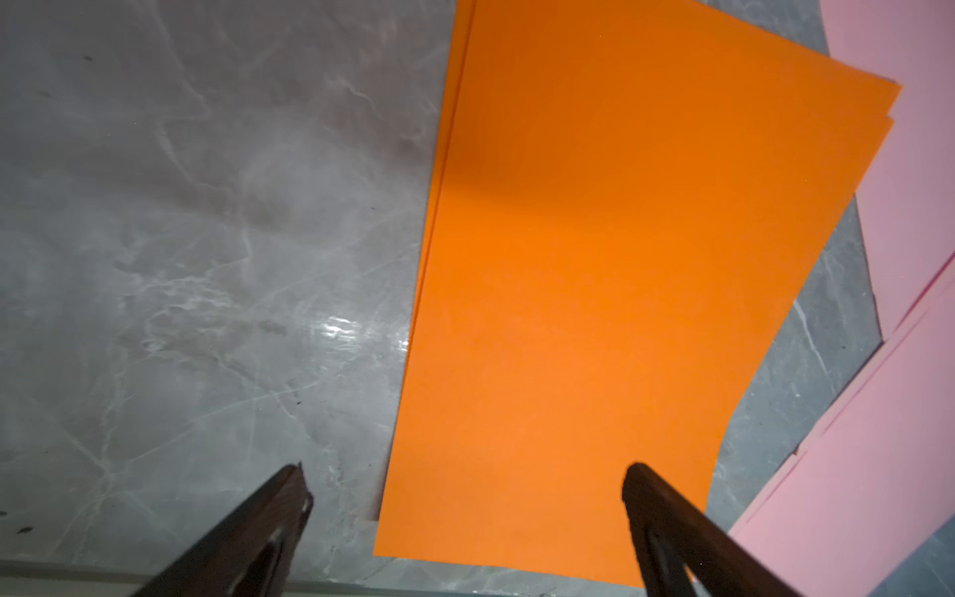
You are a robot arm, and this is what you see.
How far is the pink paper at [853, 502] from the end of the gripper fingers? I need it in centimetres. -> approximately 37.7 cm
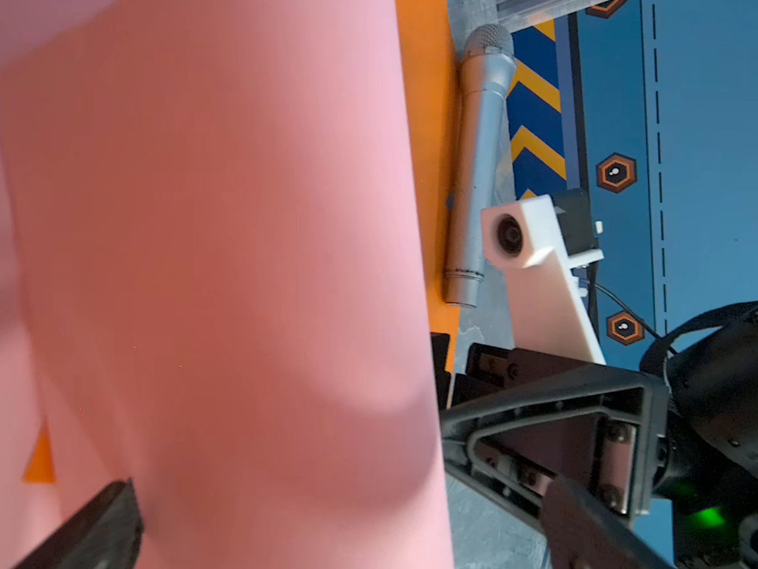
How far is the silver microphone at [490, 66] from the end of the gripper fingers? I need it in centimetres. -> approximately 36.1 cm
